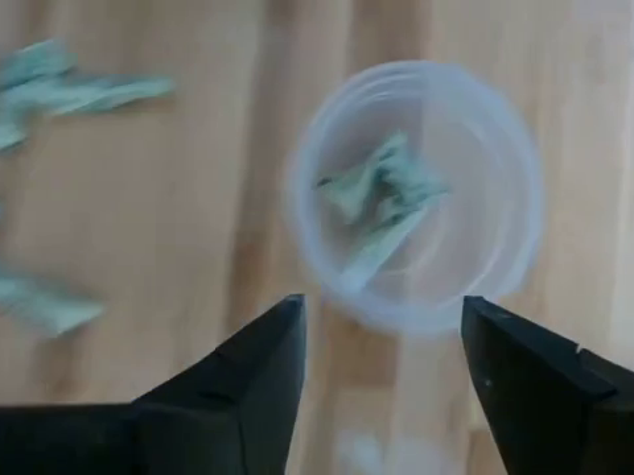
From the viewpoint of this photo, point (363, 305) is 8 inches away.
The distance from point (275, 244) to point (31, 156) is 4 inches.
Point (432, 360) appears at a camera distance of 9 inches.
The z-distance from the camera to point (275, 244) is 8 inches.
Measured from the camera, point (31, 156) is 7 inches away.
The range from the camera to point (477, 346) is 4 inches.
